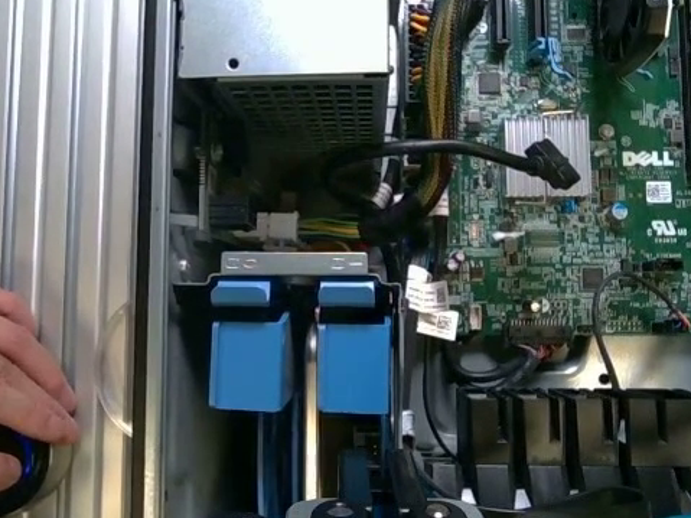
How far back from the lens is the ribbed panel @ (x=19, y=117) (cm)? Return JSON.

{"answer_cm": 34.9}

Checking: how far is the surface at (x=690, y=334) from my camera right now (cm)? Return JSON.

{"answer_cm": 29.7}

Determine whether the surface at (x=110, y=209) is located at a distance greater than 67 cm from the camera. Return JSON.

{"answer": false}

